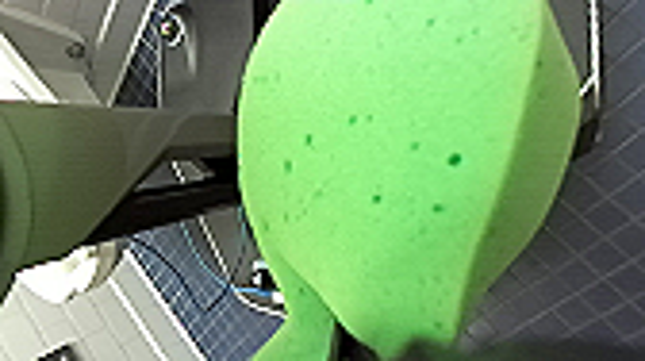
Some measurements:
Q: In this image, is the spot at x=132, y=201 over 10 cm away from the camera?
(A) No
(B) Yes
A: B
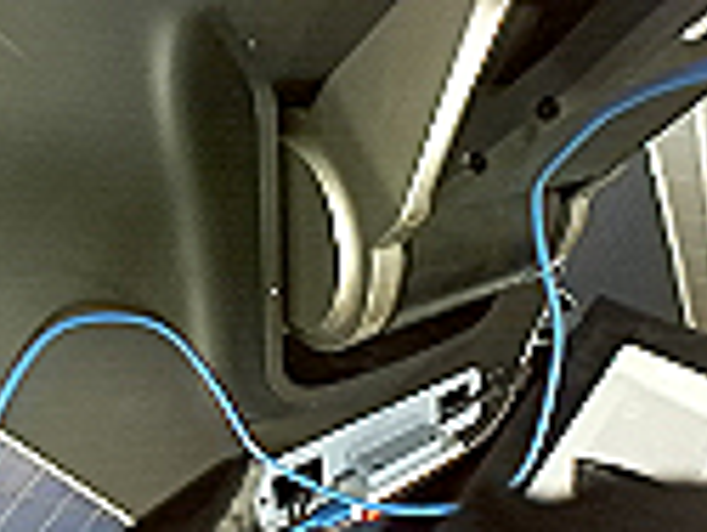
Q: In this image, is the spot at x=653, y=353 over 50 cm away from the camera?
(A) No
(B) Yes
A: B
